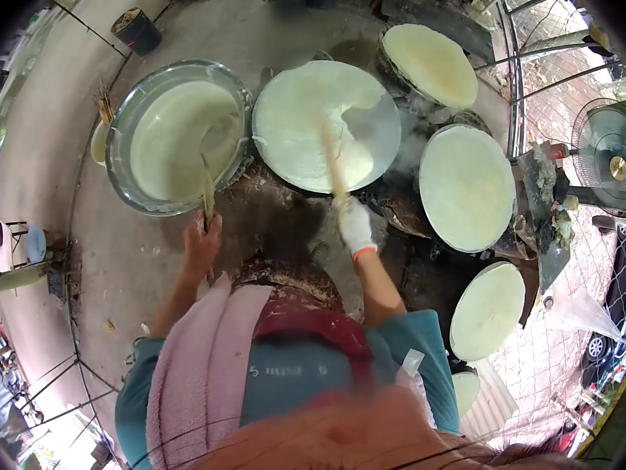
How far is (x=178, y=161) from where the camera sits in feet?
2.377

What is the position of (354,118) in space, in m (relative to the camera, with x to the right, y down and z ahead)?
(0.107, -0.301, 0.564)

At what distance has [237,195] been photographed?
4.228ft

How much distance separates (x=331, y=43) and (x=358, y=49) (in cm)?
18.8

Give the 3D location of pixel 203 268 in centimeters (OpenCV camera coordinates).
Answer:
(-18.6, 5.4, 37.6)

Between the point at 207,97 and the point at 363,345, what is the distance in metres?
0.849

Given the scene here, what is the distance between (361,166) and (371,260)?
0.236 meters

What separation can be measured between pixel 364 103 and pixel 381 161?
0.550 ft

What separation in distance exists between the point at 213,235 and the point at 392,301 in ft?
1.162

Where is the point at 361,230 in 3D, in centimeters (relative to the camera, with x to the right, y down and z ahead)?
(10.3, -0.9, 50.0)

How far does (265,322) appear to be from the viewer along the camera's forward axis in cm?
28.2

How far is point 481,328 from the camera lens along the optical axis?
2.138ft

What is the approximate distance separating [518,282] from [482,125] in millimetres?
881

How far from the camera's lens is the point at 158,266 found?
130.9 cm

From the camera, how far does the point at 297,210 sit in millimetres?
1325

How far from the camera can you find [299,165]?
22.46 inches

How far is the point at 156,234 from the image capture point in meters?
1.284

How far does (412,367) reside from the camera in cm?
21.9
